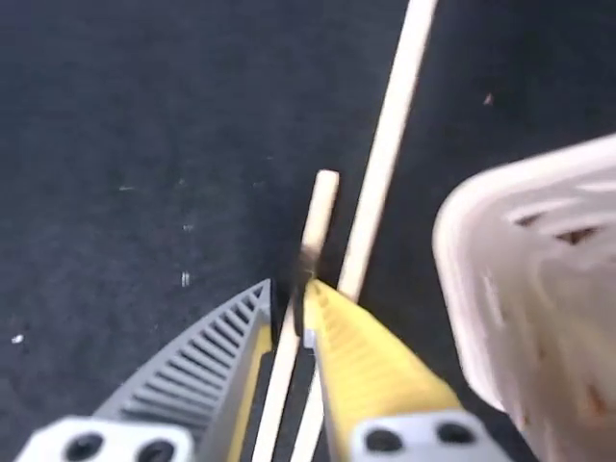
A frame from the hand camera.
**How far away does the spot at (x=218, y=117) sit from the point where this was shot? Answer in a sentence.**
The distance between the lens and the spot at (x=218, y=117) is 119 millimeters.

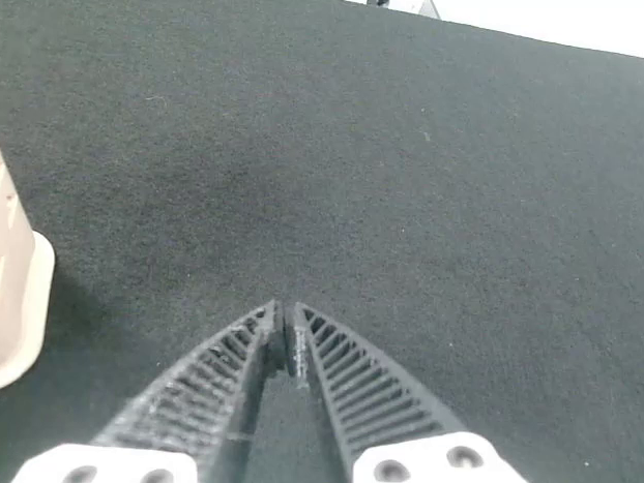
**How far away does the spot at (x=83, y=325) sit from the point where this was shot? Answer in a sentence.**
The distance between the lens and the spot at (x=83, y=325) is 207 millimeters.

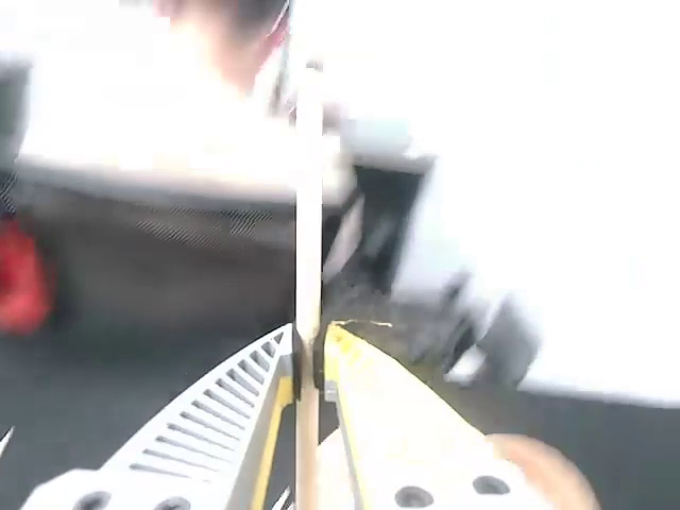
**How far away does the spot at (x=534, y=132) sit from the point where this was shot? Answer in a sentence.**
The distance between the lens and the spot at (x=534, y=132) is 1589 millimeters.

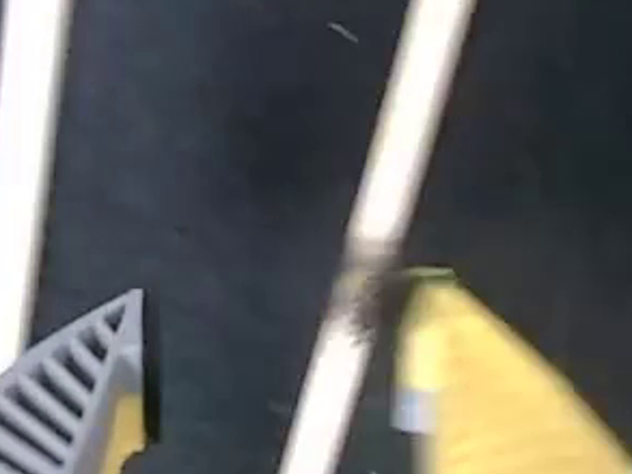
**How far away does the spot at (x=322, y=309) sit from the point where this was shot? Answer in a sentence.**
The distance between the lens and the spot at (x=322, y=309) is 149 millimeters.

